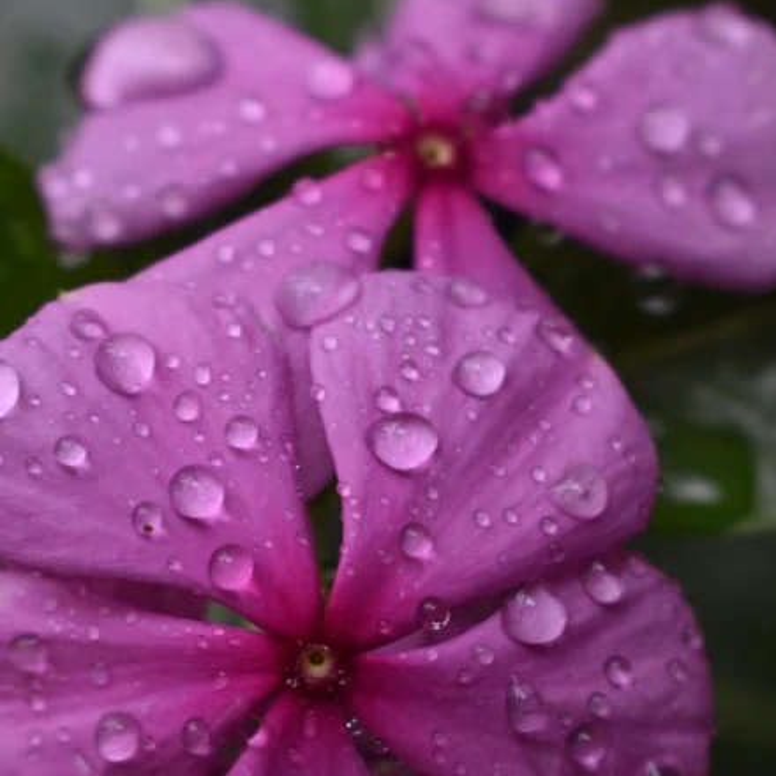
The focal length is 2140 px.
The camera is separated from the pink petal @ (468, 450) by 10.2 cm.
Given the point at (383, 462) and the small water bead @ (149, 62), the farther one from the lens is the small water bead @ (149, 62).
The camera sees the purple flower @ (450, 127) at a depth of 12.5 cm.
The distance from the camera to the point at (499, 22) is 13.5 cm.
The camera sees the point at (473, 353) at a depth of 10.3 cm.
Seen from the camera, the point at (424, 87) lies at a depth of 12.8 cm.
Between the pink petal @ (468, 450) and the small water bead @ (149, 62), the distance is 3.9 cm.
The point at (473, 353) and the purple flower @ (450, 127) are 2.7 cm apart.
